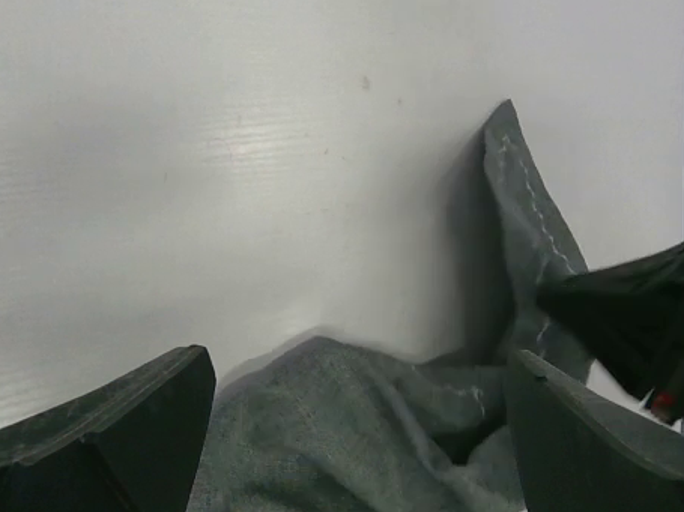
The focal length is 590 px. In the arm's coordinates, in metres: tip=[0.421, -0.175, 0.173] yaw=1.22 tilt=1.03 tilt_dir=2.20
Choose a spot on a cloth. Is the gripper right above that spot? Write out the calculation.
Cloth: pixel (357, 473)
Where the gripper would land: (123, 300)
Offset right in the picture: about 0.130 m
Offset up in the picture: about -0.114 m
Picture right, in the arm's axes = (cos(yaw), sin(yaw)) = (cos(1.22), sin(1.22)) = (0.344, 0.939)
Picture up, in the arm's axes = (-sin(yaw), cos(yaw)) = (-0.939, 0.344)
Move = offset right * picture right + offset up * picture up = 0.130 * (0.344, 0.939) + (-0.114) * (-0.939, 0.344) = (0.152, 0.083) m
Goal = tip + move = (0.421, -0.175) + (0.152, 0.083) = (0.573, -0.092) m
Length of the move = sqrt(0.152^2 + 0.083^2) = 0.173 m
Lined up (within 0.02 m)? 0.173 >= 0.02, so no
